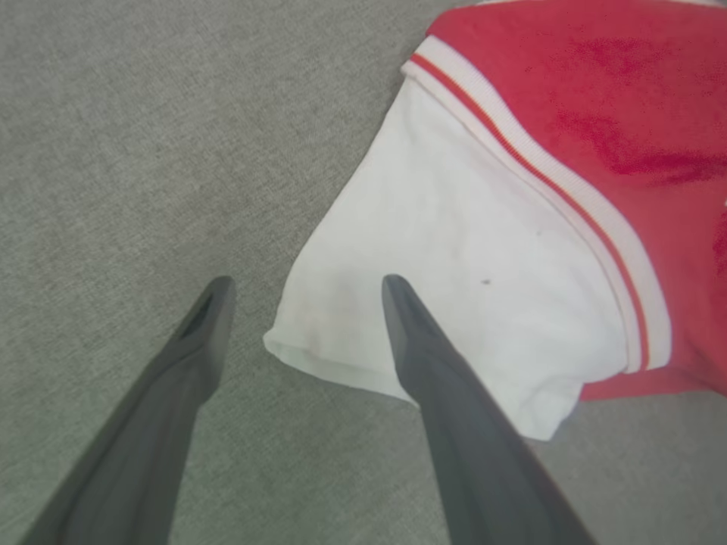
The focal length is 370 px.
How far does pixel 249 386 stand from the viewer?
0.131 meters

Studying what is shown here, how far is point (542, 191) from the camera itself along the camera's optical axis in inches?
5.58

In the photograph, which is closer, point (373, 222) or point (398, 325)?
point (398, 325)

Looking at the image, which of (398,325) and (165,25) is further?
(165,25)

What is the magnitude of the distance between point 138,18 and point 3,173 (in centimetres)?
8.7

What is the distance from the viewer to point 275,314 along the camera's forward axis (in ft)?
0.448

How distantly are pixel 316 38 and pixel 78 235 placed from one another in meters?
0.130

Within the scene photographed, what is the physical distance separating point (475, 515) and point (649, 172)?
0.152 m

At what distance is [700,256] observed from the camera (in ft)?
0.482

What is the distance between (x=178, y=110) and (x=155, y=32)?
0.041m

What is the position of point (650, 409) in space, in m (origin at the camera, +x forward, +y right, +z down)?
(0.177, 0.130, 0.062)

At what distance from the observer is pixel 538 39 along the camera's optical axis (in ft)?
0.458

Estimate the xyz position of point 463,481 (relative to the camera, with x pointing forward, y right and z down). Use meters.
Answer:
(0.063, 0.016, 0.034)

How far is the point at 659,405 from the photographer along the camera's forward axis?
0.588ft

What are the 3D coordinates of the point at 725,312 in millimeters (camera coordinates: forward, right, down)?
(150, 139, 16)

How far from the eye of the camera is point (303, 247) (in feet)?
0.468

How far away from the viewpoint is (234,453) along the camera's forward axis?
0.127m

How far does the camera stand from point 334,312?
0.455 ft

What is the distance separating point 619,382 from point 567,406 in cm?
4.1

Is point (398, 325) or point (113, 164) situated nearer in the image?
point (398, 325)

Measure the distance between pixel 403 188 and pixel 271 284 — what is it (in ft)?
0.208
